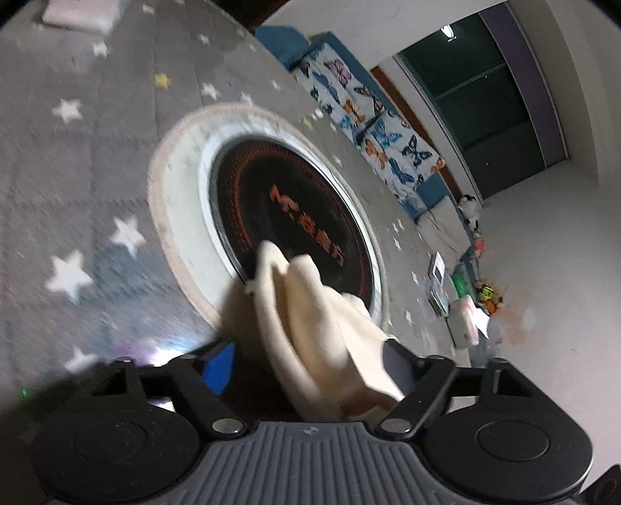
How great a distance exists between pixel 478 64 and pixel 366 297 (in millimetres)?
2948

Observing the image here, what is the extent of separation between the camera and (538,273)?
6.666 feet

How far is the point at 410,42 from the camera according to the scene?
1.436m

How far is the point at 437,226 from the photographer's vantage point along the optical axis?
7.250 feet

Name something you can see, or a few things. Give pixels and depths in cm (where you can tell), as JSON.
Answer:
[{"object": "round black hob", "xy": [295, 210], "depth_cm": 28.9}, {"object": "cream garment", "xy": [311, 311]}, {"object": "white tissue box", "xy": [466, 323], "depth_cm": 55.4}]

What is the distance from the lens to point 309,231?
0.295 meters

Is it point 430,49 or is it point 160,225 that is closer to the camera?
point 160,225

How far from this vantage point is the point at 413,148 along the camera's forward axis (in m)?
1.821

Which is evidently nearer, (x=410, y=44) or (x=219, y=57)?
(x=219, y=57)

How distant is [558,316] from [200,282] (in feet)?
8.500

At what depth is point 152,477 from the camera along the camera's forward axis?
3.7 cm

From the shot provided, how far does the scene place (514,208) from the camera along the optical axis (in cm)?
257.5

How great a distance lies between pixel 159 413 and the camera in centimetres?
5.8

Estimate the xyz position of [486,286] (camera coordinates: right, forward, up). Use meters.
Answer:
(1.580, 2.305, -0.115)

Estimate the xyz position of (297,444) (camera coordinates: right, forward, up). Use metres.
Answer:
(-0.003, 0.054, -0.036)

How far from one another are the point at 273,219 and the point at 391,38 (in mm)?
2030

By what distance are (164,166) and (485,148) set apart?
10.836ft

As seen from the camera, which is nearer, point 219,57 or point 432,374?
point 432,374
